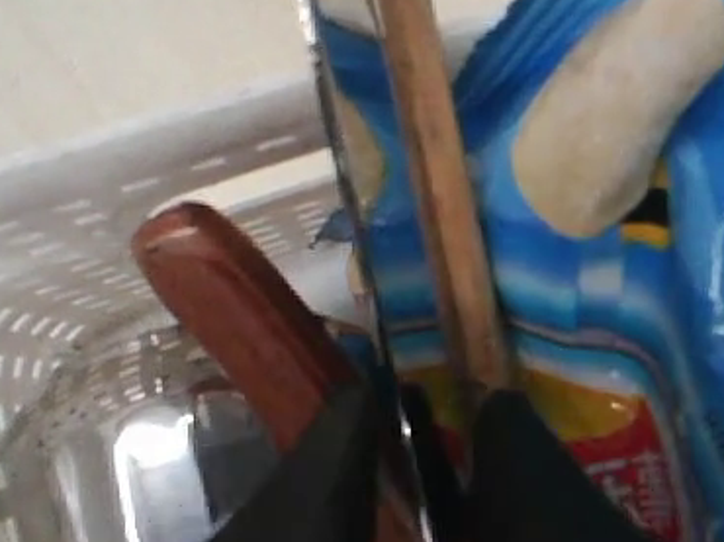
Need the farther of point (392, 464) and point (509, 541) from the camera.
point (392, 464)

Which one is closer up, point (505, 247) or point (208, 38)?
point (505, 247)

distance camera point (431, 278)
In centimeters, please.
10.8 centimetres

Please determine how far apart point (392, 464) and point (509, 541) are. In centimeters, please.
2.8 centimetres

Give me the depth of point (218, 333). In centimeters, please.
10.6 centimetres

Measure the straight-line distance from point (431, 278) to point (218, 333). In centimeters, please.
2.4 centimetres

What's the z-distance of point (713, 110) from the camera? In centimeters, please.
9.3 centimetres

